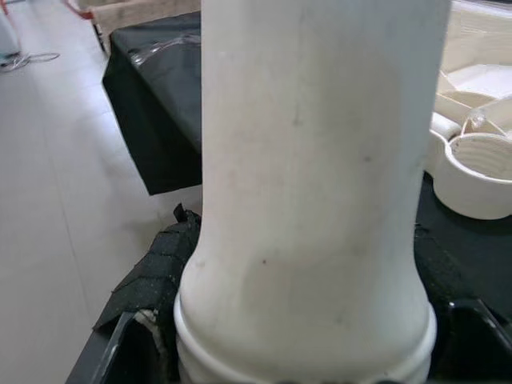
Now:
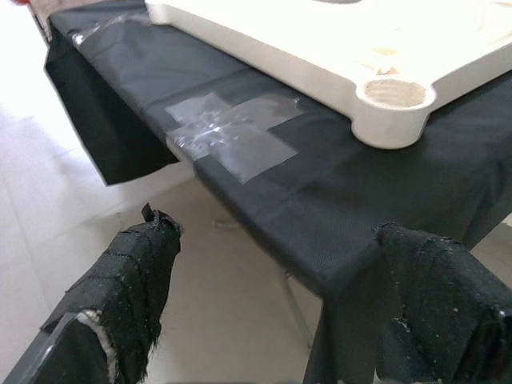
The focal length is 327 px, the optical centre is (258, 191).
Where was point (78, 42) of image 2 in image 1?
[138, 64]
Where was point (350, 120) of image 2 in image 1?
[432, 178]
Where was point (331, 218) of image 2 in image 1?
hidden
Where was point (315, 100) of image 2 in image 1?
hidden
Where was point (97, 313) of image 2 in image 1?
on the gripper
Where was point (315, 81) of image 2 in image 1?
hidden
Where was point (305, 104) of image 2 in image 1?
hidden
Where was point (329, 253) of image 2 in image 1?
hidden
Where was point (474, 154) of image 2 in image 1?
out of view
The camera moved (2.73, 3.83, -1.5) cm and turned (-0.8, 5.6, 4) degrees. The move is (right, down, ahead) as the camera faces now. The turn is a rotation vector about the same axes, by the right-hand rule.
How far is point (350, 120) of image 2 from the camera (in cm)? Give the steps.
Match in image 1: (432, 178)
Lens distortion: small
Corrected for the turn = (432, 178) rotated by (0.8, -5.6, -4) degrees = (392, 164)
Shift in y = 164 - 120 = 44 px
Pixels from centre = 164 - 191 = -27 px
Depth = (focal length * move down - pixels from centre * move ahead) / shift = (327 * 3.83 - (-27) * (-1.5)) / 44 = (1252.41 - 40.5) / 44 = 1211.91 / 44 = 27.5 cm
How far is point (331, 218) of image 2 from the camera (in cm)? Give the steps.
Match in image 1: hidden, so can't triangulate
Depth by eye ~ 20.0 cm
